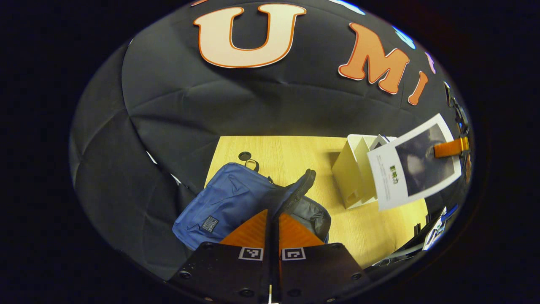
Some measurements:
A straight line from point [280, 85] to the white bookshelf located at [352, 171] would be 41.7 centimeters long.
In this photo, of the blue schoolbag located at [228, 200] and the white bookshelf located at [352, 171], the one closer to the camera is the blue schoolbag.
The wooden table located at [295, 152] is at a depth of 61.1 centimeters.
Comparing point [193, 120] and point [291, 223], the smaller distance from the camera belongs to point [291, 223].
